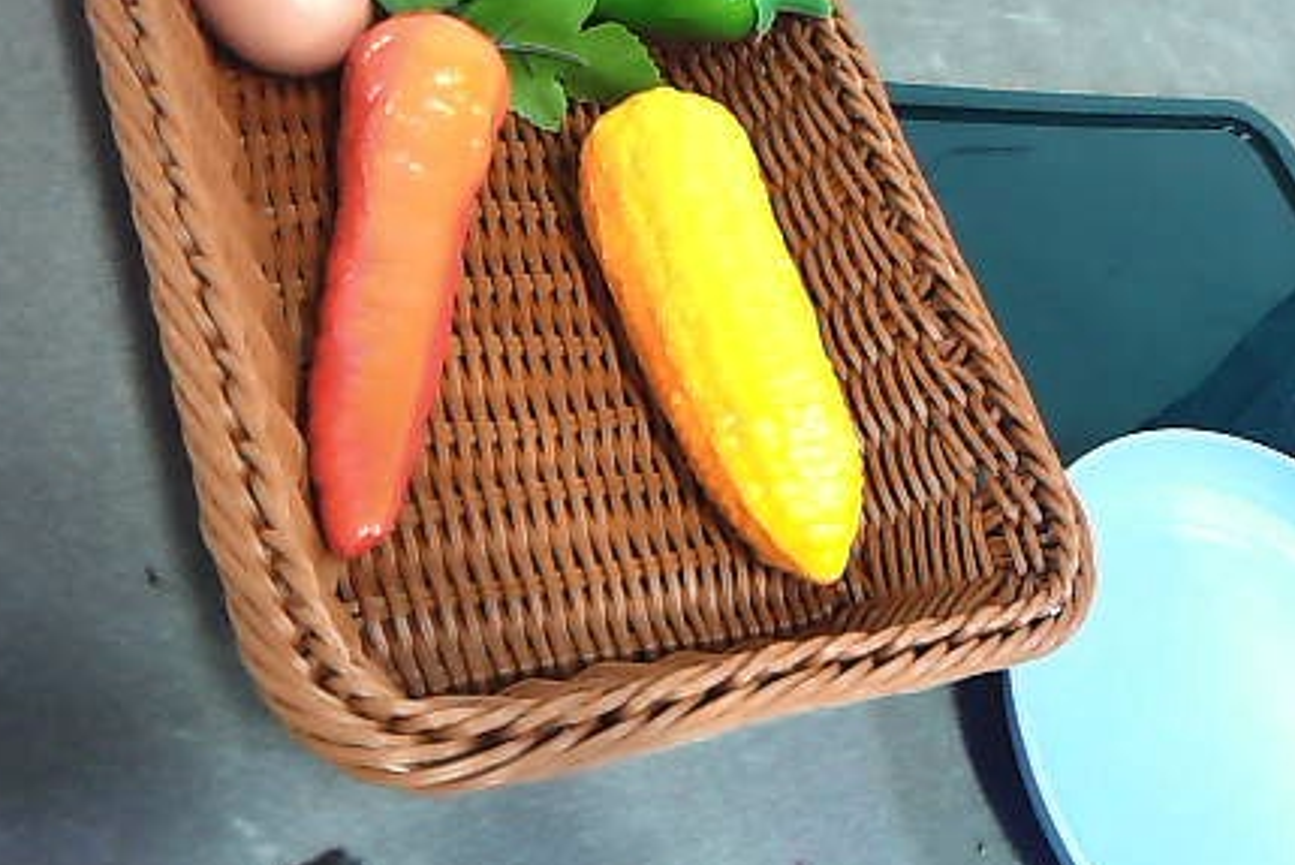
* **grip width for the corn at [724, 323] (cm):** 4.5
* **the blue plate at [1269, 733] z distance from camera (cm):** 42.4
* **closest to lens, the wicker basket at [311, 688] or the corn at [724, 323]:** wicker basket
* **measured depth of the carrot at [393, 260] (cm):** 31.1
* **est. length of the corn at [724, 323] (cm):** 13.5
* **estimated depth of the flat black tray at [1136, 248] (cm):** 51.1
